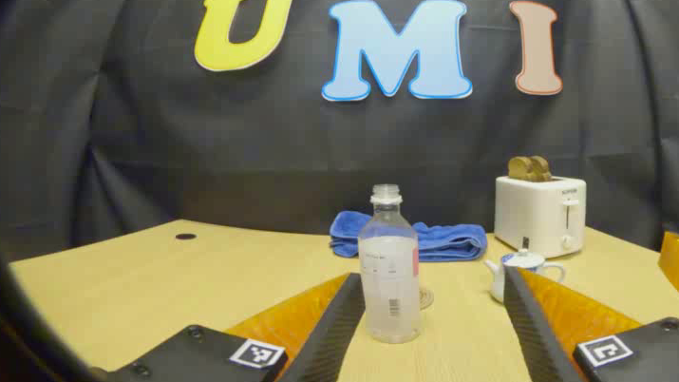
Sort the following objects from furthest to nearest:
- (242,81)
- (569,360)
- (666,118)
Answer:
1. (242,81)
2. (666,118)
3. (569,360)

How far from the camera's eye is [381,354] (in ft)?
0.98

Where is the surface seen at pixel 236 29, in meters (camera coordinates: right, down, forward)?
(-0.357, -0.528, 0.782)

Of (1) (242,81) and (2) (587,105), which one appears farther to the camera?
(1) (242,81)

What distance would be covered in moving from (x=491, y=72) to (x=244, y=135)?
679 mm

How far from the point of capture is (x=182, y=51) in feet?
2.75

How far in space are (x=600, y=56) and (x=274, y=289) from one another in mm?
927

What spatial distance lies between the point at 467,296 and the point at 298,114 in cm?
60.6

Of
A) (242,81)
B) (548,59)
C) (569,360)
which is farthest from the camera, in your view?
(242,81)

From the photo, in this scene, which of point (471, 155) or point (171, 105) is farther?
point (171, 105)

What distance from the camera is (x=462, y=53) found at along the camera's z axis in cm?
63.0

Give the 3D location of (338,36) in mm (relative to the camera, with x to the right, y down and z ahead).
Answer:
(-26, -449, 701)

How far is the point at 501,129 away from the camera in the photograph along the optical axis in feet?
2.09

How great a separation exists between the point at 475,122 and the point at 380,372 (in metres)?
0.63

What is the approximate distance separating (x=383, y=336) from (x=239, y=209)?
0.63 m

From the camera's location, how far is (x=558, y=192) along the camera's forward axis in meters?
0.44

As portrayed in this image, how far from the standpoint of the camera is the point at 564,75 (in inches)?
21.67

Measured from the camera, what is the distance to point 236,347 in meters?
0.09

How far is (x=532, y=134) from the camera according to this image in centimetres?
61.9

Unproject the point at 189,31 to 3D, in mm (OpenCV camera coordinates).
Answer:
(-572, -566, 826)

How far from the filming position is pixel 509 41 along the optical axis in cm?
59.1

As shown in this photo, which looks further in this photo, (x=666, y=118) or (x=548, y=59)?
(x=548, y=59)

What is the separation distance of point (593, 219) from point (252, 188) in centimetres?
90.4
